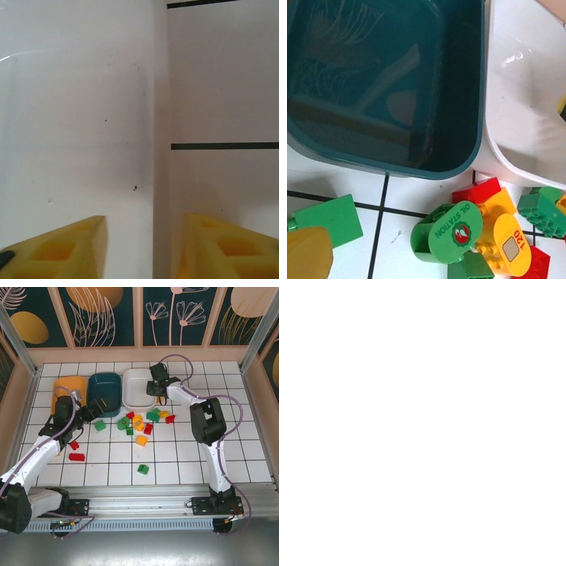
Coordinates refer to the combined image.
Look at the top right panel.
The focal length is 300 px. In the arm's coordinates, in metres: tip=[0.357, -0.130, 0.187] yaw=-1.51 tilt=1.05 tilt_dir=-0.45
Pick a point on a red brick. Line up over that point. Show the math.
Red brick: pixel (534, 272)
Spot straight below the gripper: (315, 250)
Error right in the picture ≈ 0.215 m
Error up in the picture ≈ -0.019 m
Picture right, in the arm's axes = (cos(yaw), sin(yaw)) = (cos(-1.51), sin(-1.51)) = (0.061, -0.998)
Picture up, in the arm's axes = (-sin(yaw), cos(yaw)) = (0.998, 0.061)
Move = error right × picture right + error up × picture up = 0.215 × (0.061, -0.998) + (-0.019) × (0.998, 0.061) = (-0.006, -0.216) m
Target = tip + move = (0.357, -0.130) + (-0.006, -0.216) = (0.351, -0.346) m
Length of the move = √((-0.006)² + (-0.216)²) = 0.216 m
Already lined up (within 0.02 m)? 0.216 ≥ 0.02, so no
